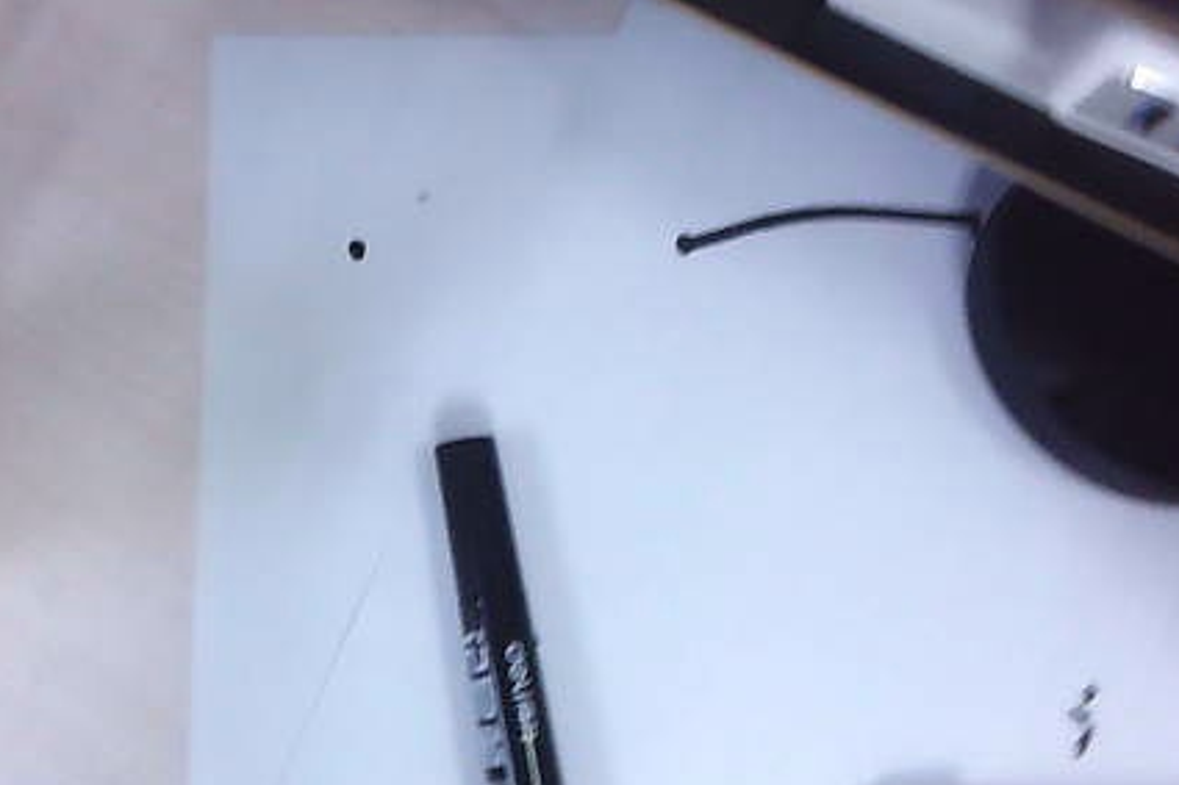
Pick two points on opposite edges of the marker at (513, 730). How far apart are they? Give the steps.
Actual size ≈ 1.6 cm
Edges: (480, 737), (548, 724)
Apparent size = √((548 − 480)² + (737 − 724)²) = 69 px
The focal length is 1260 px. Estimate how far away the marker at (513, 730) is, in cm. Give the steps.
Distance from the camera = focal length × actual size / apparent size = 1260 × 1.6 / 69 = 29.2 cm
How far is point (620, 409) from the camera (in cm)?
31.6
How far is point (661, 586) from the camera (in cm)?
30.5
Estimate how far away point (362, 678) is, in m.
0.299
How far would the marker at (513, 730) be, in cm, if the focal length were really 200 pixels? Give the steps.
Distance from the camera = focal length × actual size / apparent size = 200 × 1.6 / 69 = 4.6 cm
